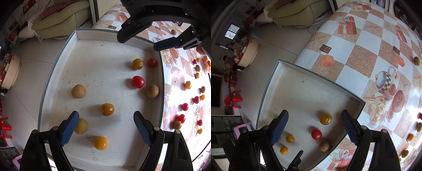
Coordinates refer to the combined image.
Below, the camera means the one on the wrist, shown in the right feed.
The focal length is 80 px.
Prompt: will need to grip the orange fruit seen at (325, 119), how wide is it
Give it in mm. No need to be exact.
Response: 23 millimetres

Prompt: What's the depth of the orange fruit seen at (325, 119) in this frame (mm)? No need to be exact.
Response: 145 millimetres

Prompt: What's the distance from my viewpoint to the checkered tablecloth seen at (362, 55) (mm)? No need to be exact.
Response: 150 millimetres

